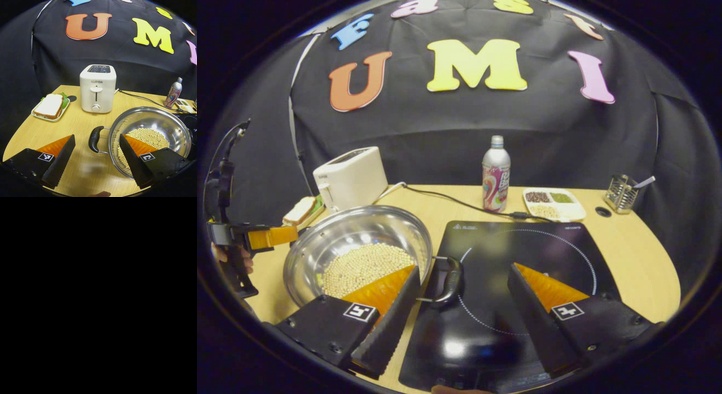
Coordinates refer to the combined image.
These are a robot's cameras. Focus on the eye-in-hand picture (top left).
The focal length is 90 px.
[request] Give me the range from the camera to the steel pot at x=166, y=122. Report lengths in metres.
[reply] 0.230
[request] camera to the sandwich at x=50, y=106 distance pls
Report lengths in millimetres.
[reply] 283
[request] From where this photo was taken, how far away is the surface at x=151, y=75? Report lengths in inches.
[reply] 20.9
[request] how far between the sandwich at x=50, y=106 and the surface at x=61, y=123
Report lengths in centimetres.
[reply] 8.1
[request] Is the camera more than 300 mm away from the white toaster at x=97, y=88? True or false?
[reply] false
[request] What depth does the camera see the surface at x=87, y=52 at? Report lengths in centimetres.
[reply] 47.4
